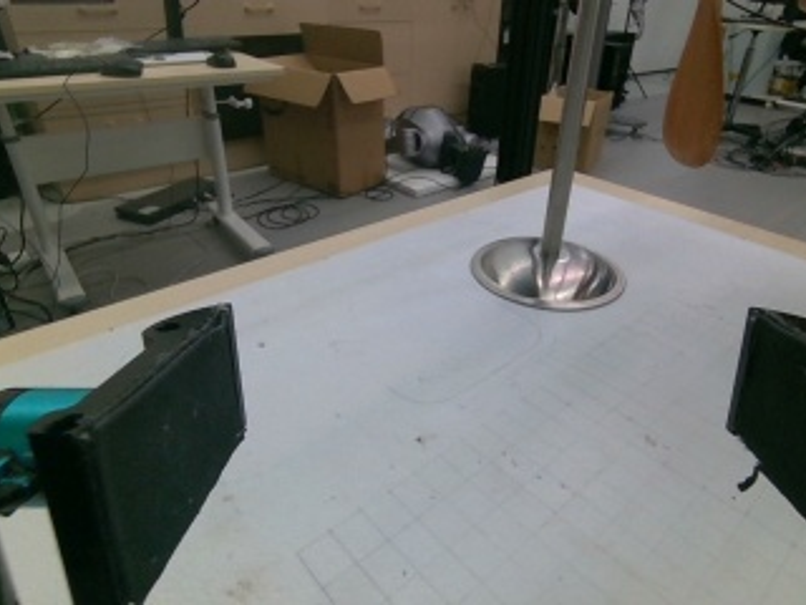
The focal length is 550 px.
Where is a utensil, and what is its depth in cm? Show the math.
Pixel: (696, 76)
Endpoints: (674, 77), (724, 87)
Size in pixels = √((724 - 674)² + (87 - 77)²) = 51 px
True size ≈ 3.8 cm
Distance from the camera = focal length · true size / size in pixels = 550 · 3.8 / 51 = 41.0 cm
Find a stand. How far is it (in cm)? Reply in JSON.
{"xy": [547, 270], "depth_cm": 52.9}
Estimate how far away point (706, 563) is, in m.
0.28
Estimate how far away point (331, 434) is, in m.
0.34
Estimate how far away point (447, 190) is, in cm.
256.6
